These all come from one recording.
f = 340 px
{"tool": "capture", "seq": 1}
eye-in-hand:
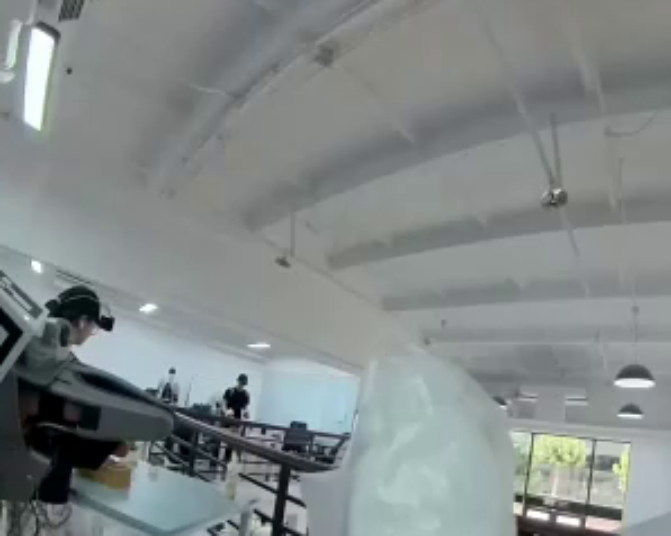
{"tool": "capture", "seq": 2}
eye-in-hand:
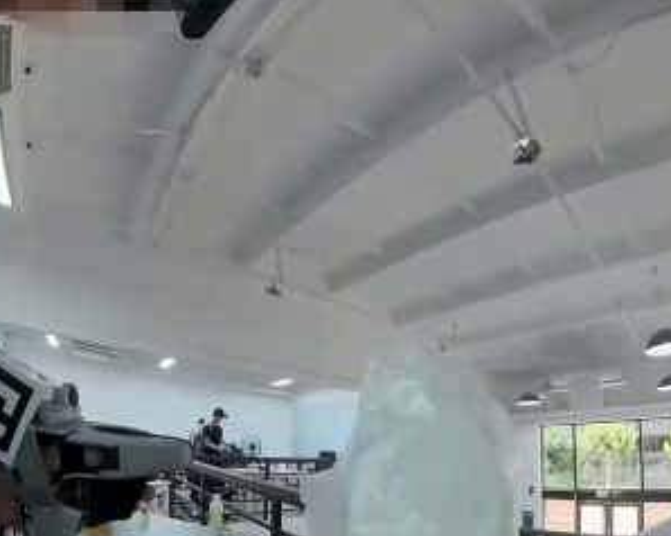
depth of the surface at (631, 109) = 198 centimeters
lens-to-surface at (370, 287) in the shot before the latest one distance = 588 centimeters
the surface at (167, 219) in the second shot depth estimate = 371 centimeters
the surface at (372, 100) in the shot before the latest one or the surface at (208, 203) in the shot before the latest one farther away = the surface at (208, 203) in the shot before the latest one
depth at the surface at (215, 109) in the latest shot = 242 centimeters
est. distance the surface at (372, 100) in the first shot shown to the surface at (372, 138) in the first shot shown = 41 centimeters
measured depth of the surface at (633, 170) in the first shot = 222 centimeters
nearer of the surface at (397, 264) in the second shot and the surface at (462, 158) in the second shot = the surface at (462, 158) in the second shot
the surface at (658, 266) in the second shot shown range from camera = 307 centimeters
